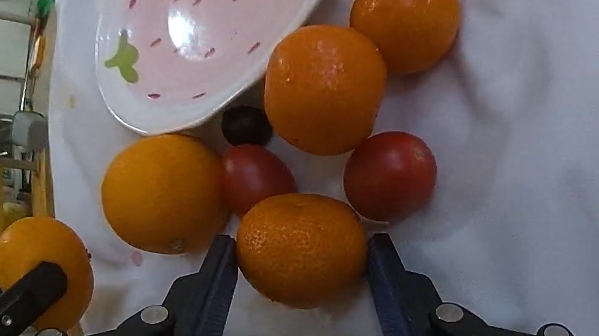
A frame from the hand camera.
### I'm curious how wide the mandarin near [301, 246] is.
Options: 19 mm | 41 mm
41 mm

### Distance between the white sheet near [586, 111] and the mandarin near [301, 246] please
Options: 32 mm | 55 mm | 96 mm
96 mm

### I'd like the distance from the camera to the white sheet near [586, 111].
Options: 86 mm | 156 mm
86 mm

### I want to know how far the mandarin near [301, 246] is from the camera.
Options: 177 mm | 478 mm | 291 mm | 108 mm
108 mm

